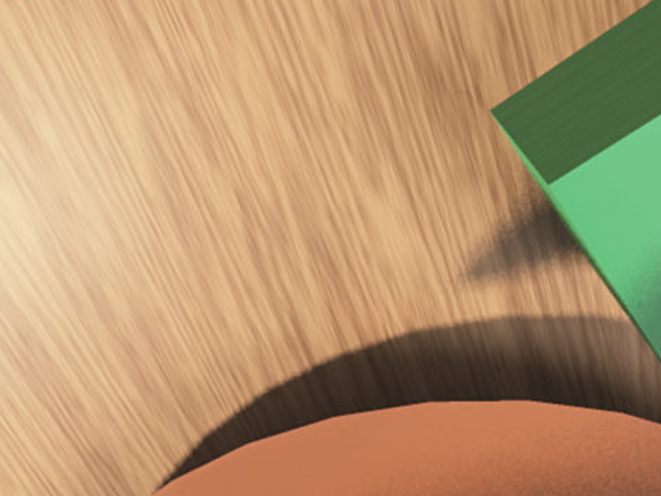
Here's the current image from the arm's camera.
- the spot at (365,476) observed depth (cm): 17.5
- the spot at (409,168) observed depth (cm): 14.8
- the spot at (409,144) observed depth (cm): 14.6
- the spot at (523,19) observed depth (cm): 13.2
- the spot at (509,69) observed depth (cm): 13.7
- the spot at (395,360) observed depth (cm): 17.3
